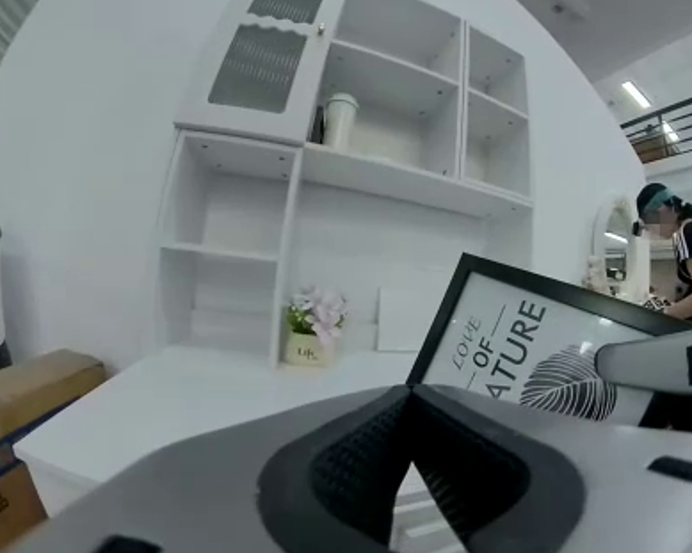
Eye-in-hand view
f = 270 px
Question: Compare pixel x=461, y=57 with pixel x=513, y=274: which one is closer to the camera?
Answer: Of pixel x=513, y=274 and pixel x=461, y=57, the one nearer the lens is pixel x=513, y=274.

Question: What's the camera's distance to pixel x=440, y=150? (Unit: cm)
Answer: Pixel x=440, y=150 is at a depth of 69.8 cm.

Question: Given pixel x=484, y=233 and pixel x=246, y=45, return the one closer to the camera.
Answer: Of pixel x=246, y=45 and pixel x=484, y=233, the one nearer the lens is pixel x=246, y=45.

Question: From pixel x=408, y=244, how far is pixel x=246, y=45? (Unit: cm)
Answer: The estimated distance from pixel x=246, y=45 to pixel x=408, y=244 is 71.9 cm.

